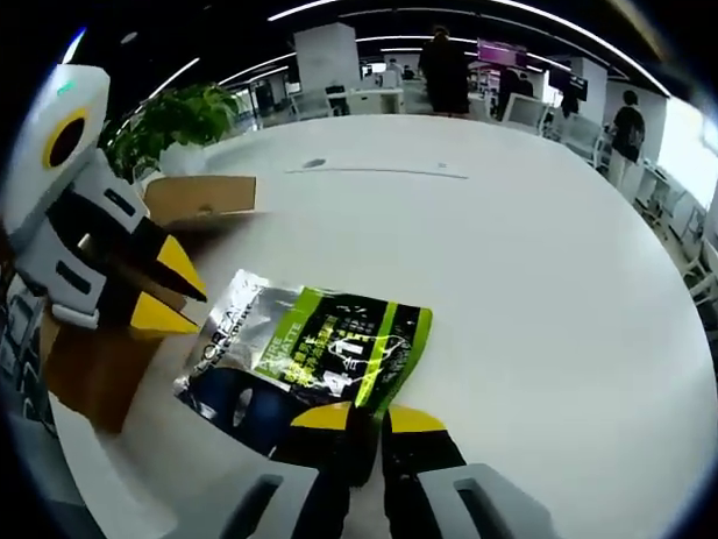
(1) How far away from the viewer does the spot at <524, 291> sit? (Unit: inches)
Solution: 6.3 in
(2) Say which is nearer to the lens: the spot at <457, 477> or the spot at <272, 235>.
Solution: The spot at <457, 477>
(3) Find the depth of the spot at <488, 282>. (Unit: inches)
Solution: 6.7 in
